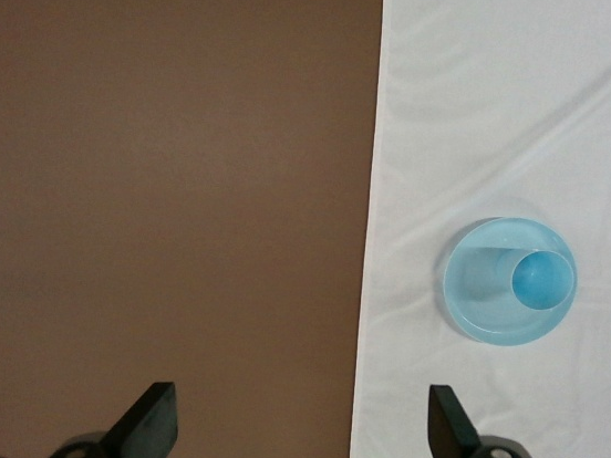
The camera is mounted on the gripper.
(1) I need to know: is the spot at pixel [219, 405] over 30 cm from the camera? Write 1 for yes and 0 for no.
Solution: 1
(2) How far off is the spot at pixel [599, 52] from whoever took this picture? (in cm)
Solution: The distance from the camera to the spot at pixel [599, 52] is 55.5 cm.
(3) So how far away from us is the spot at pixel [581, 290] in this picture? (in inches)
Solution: The range from the camera to the spot at pixel [581, 290] is 23.2 in.
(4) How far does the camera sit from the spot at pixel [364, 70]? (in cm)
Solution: The range from the camera to the spot at pixel [364, 70] is 58.6 cm.
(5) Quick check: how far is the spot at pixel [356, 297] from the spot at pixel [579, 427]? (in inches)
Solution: The spot at pixel [356, 297] and the spot at pixel [579, 427] sit about 15.5 in from each other.
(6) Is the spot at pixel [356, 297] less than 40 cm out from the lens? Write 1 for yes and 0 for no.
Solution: 0
